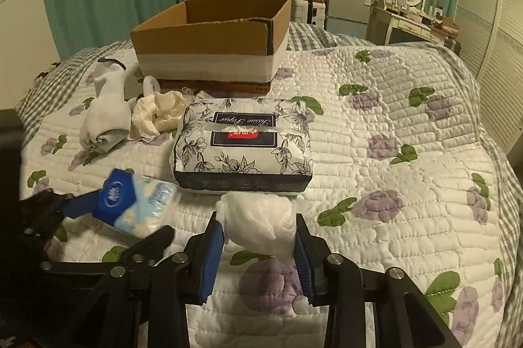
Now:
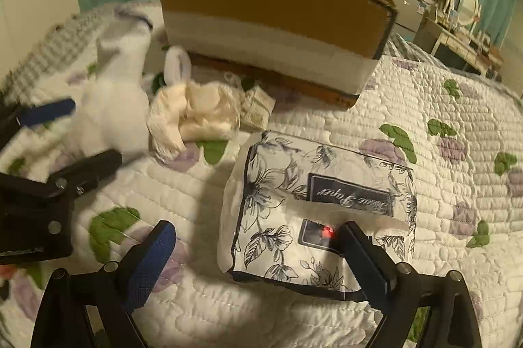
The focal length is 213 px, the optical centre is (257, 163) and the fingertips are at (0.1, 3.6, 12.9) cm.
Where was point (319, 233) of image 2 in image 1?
[223, 137]
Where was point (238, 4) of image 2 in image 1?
[181, 44]
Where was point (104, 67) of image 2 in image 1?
[99, 92]
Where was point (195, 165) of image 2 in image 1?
[166, 141]
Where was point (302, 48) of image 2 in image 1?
[223, 61]
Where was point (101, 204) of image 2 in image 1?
[110, 170]
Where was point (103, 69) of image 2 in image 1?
[98, 94]
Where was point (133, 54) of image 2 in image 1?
[114, 80]
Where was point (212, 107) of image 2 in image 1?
[171, 106]
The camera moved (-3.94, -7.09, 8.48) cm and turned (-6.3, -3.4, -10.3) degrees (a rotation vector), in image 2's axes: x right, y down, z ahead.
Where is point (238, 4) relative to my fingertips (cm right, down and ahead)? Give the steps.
Match in image 1: (181, 44)
Lens distortion: too large to triangulate
Estimated depth ≈ 13.3 cm
Right of the camera ≈ -1.5 cm
Down from the camera ≈ -12.7 cm
From the fingertips = (right, down, depth) - fingertips = (-1.5, -12.7, 13.3) - (0.1, 3.6, 12.9) = (-1.6, -16.3, 0.4) cm
Between the fingers? no
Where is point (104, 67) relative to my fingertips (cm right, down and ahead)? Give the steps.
Match in image 1: (99, 92)
Lens distortion: too large to triangulate
Estimated depth ≈ 11.3 cm
Right of the camera ≈ -11.1 cm
Down from the camera ≈ -7.0 cm
From the fingertips = (right, down, depth) - fingertips = (-11.1, -7.0, 11.3) - (0.1, 3.6, 12.9) = (-11.2, -10.6, -1.6) cm
Between the fingers? no
